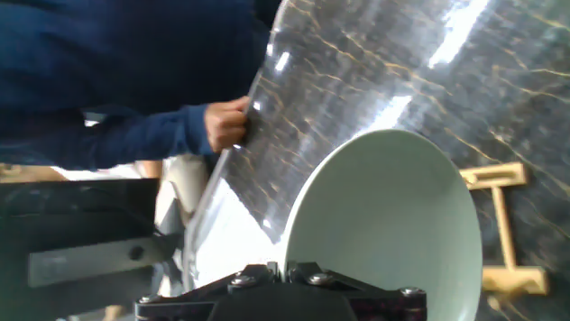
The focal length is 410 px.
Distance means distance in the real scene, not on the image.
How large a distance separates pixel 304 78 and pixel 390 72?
141 mm

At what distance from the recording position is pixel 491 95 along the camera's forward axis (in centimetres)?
39.3

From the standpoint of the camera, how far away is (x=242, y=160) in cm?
71.1

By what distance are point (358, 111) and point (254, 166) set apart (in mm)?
225

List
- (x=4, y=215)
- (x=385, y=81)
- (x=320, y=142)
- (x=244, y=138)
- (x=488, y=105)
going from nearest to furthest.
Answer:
(x=488, y=105)
(x=385, y=81)
(x=320, y=142)
(x=244, y=138)
(x=4, y=215)

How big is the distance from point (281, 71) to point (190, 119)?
186 millimetres

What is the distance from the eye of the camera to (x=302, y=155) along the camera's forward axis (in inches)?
24.17

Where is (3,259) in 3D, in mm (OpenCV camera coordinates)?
(-580, 203, 845)

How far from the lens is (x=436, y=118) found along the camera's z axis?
44.4 cm

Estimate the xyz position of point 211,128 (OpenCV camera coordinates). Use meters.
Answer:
(-0.122, -0.053, 0.676)

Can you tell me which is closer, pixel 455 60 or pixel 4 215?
pixel 455 60

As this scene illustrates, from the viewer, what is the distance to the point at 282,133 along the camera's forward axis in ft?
2.106

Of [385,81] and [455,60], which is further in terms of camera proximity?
[385,81]

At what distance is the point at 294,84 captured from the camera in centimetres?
61.5

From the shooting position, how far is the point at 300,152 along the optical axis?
0.617 meters

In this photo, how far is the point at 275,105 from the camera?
0.644 meters

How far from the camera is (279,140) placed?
650mm

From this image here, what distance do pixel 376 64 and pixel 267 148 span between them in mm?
231

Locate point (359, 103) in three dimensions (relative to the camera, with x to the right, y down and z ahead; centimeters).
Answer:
(9.9, -7.7, 54.3)

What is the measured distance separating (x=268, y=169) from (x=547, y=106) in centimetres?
41.4

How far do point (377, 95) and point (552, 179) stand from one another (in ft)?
0.752

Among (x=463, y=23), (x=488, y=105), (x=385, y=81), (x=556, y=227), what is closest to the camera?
(x=556, y=227)

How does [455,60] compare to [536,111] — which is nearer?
[536,111]
